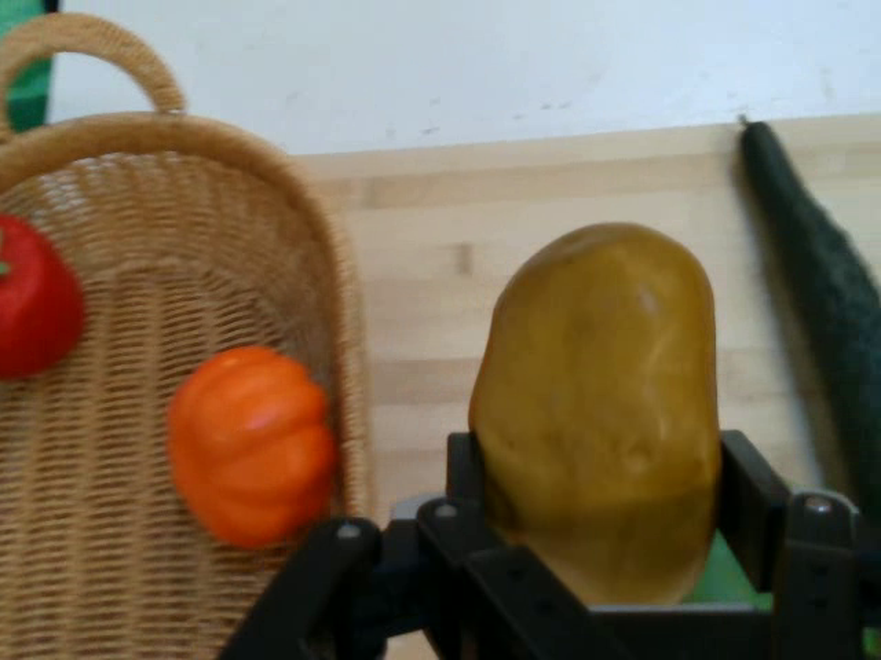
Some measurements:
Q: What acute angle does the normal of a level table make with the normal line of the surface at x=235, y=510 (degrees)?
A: 47
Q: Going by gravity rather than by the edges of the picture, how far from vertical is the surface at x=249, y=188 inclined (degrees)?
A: 18
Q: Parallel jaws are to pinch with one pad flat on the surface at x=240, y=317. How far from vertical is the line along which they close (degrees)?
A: 5
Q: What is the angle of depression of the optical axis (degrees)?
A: 58
